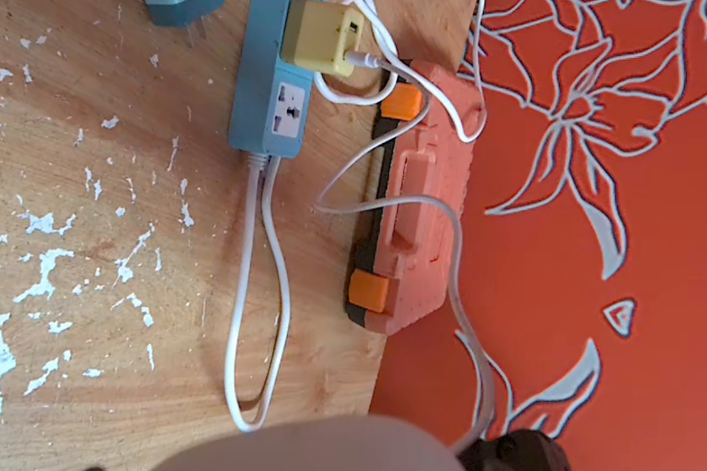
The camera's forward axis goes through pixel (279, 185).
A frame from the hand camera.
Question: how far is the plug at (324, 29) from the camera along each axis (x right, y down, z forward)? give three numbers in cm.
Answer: (2.1, -8.8, 36.3)

